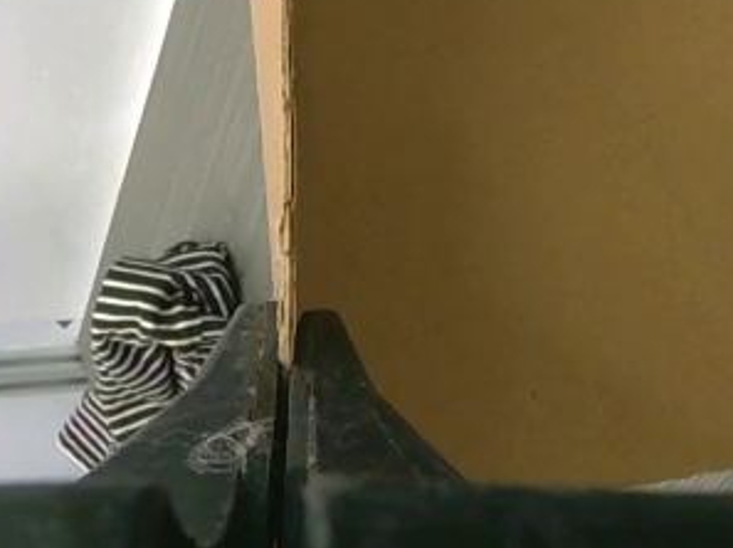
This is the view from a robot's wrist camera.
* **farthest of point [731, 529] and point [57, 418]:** Point [57, 418]
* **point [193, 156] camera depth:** 24 inches
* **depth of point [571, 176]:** 8 inches
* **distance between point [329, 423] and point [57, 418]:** 31 inches
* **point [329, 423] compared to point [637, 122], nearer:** Point [329, 423]
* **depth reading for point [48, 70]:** 26 inches
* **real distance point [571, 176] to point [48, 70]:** 21 inches
